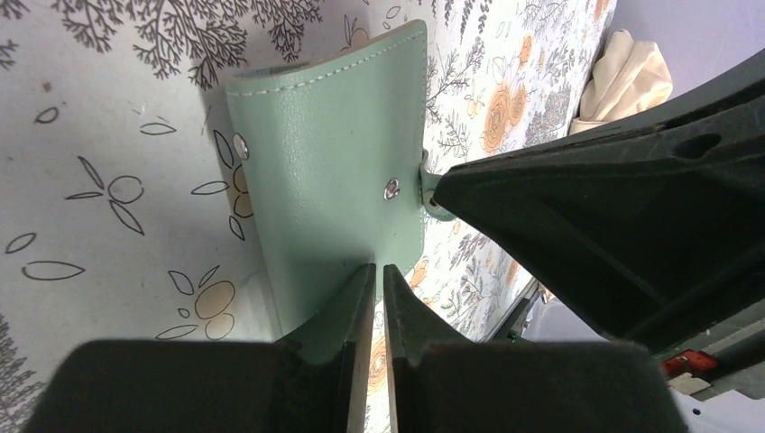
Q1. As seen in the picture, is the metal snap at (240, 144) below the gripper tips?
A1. No.

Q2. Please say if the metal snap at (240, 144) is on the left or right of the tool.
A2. Left.

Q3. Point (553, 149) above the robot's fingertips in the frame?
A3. Yes.

